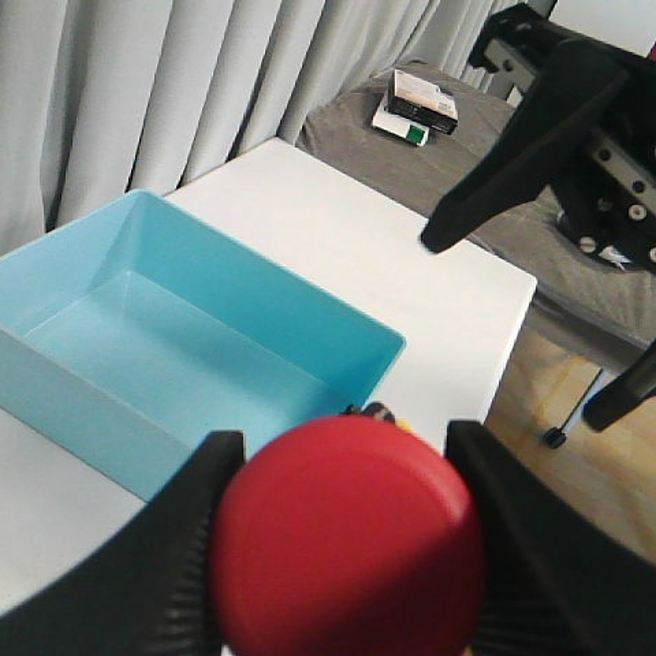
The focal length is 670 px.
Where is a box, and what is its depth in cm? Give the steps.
Pixel: (133, 334)
Edge pixels: (91, 464), (222, 235)
Apparent size = sqrt((222 - 91)^2 + (464 - 235)^2) = 264 px
Actual size: about 24.9 cm
Distance = focal length * actual size / apparent size = 670 * 24.9 / 264 = 63.2 cm
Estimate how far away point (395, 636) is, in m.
0.089
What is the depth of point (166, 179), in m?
0.832
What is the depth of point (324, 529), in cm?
9.0
